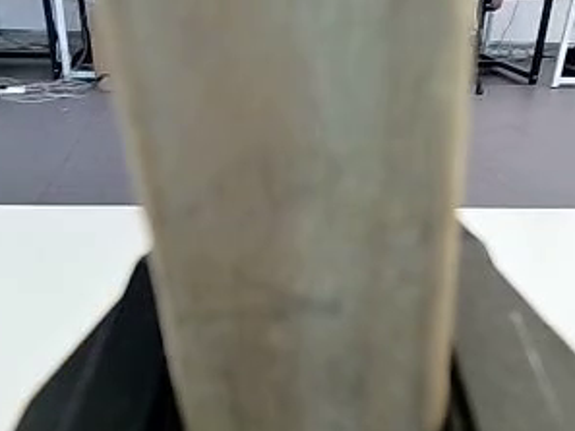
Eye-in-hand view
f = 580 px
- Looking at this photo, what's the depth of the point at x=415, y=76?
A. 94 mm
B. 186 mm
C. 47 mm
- C
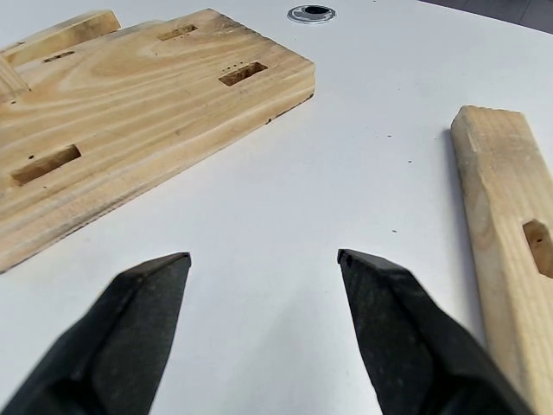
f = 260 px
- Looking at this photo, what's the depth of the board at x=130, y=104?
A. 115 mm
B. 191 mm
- B
